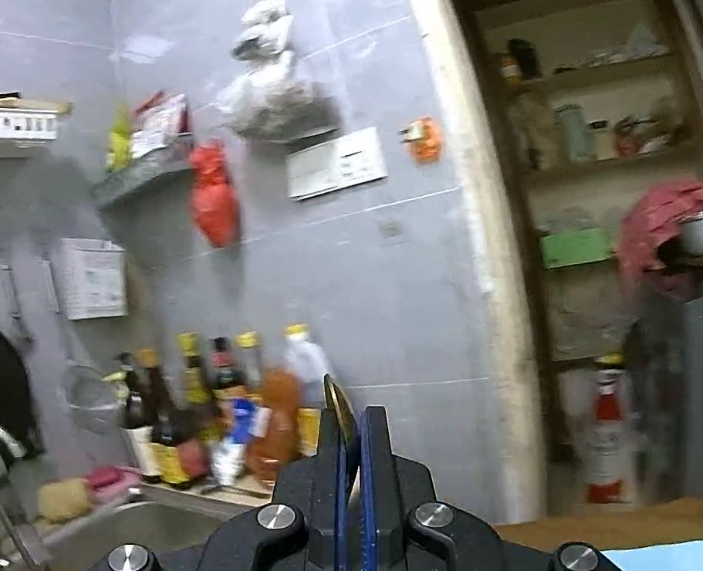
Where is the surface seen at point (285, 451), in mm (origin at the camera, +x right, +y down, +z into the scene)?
(-110, 275, 749)

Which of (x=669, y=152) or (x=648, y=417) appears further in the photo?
(x=669, y=152)

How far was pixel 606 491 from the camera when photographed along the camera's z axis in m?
1.474

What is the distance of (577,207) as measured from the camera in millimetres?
1820

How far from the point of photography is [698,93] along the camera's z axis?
4.538 feet

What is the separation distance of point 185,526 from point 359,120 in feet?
2.476

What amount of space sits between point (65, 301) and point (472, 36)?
1.827 meters

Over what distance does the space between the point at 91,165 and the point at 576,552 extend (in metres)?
1.122

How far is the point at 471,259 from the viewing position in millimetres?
713

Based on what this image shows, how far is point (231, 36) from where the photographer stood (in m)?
0.838

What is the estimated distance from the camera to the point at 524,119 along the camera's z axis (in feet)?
5.955

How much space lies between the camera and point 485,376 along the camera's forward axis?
2.389 feet

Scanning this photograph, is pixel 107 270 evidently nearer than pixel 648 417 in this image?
Yes

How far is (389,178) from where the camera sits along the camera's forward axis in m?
0.747

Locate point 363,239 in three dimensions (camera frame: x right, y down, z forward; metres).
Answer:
(0.019, -0.076, 0.783)

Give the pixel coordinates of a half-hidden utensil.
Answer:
(338,399)

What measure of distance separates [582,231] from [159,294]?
1489 mm

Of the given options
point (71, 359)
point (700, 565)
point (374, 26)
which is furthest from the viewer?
point (71, 359)
